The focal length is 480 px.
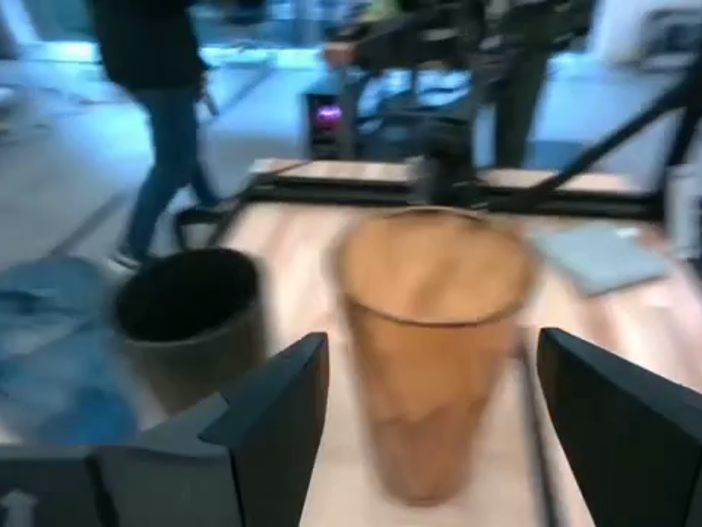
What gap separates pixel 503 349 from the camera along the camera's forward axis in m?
0.229

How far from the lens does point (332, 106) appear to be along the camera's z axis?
9.413 feet

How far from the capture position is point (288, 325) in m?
0.632

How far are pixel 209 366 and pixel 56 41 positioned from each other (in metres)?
5.603

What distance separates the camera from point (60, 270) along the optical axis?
29.5 cm

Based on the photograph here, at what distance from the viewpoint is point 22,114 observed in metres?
3.855

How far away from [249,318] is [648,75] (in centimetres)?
497.9

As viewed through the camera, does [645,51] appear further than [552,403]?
Yes

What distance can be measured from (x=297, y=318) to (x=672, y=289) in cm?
53.6

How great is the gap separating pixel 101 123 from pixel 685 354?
13.241 ft

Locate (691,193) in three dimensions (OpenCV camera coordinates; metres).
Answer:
(0.547, -0.112, 0.717)

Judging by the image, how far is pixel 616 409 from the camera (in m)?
0.071

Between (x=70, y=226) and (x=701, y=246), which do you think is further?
(x=70, y=226)

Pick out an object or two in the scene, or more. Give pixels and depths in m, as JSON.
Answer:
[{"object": "amber cup", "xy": [430, 359], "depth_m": 0.220}]

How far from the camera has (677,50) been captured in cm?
385.6

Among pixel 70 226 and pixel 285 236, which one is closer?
pixel 285 236

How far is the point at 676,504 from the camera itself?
0.059m

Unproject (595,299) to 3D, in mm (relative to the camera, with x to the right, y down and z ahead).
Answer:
(344, 50, 637)
